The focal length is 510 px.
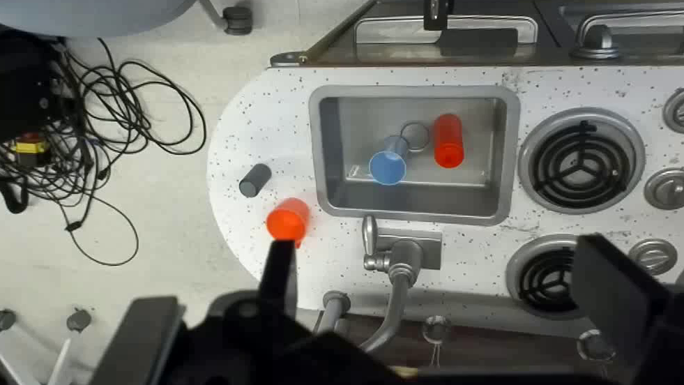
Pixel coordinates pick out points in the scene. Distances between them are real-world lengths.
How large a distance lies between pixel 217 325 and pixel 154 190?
144.4 cm

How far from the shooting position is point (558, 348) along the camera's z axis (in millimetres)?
675

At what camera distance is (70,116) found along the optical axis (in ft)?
4.63

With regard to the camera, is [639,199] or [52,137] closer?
[639,199]

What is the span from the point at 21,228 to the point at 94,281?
0.28 meters

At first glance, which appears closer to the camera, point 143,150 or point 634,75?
point 634,75

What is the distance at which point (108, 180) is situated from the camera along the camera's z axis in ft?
4.88

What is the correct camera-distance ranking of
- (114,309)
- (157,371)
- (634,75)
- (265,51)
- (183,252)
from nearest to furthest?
(157,371) < (634,75) < (265,51) < (183,252) < (114,309)

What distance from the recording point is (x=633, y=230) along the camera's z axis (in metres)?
0.59

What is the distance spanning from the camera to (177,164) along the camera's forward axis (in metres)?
1.40

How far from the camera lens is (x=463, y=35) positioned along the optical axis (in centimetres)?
66.6

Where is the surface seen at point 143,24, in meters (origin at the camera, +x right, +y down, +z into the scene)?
(-0.290, -0.245, 0.756)

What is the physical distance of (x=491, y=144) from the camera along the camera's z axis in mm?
634

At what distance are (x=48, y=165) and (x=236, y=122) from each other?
1.10 meters

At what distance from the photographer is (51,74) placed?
1.34 meters

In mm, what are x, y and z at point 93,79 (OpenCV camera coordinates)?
(-644, -293, 1343)

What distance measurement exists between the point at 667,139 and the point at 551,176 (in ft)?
0.39

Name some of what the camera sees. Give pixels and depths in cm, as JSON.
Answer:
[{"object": "blue cup", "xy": [388, 164], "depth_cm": 62.2}, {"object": "grey cylinder", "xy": [255, 179], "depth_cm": 68.1}, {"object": "red bottle", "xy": [448, 141], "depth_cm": 58.8}, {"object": "sink", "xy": [510, 149], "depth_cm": 58.3}, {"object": "drain", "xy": [415, 137], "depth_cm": 66.1}, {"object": "tap", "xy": [399, 282], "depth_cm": 62.7}]
